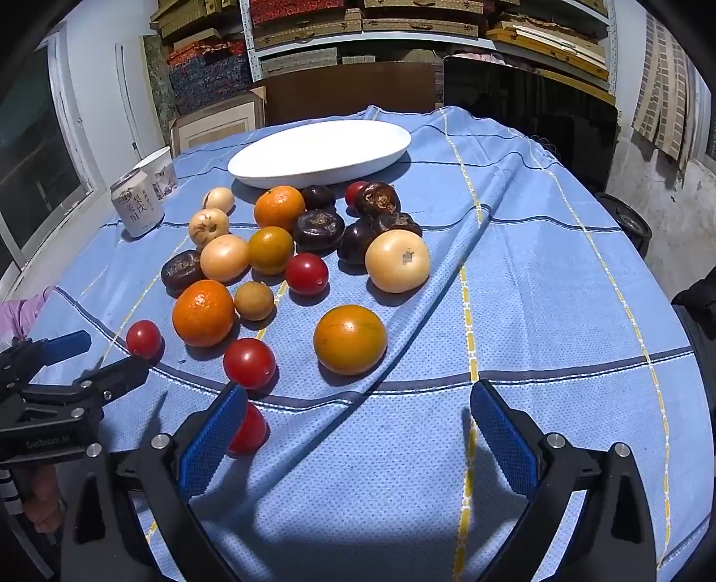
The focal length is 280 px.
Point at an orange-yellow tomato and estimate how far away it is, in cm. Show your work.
Position in the image: (349, 336)
Opposite edges: (323, 365), (375, 314)
Span in the image = √((375 − 323)² + (365 − 314)²) = 73 px
Real span ≈ 3.6 cm
Depth = focal length × real span / span in the image = 280 × 3.6 / 73 = 13.8 cm
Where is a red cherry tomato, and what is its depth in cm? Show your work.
Position in the image: (307, 271)
Opposite edges: (285, 274), (328, 274)
Span in the image = 328 − 285 = 43 px
Real span ≈ 2.9 cm
Depth = focal length × real span / span in the image = 280 × 2.9 / 43 = 18.9 cm
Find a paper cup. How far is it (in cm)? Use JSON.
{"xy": [157, 164], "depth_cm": 30.5}
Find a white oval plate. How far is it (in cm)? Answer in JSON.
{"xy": [326, 152], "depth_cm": 37.1}
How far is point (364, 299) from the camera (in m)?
0.186
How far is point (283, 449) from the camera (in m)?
0.114
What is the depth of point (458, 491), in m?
0.102
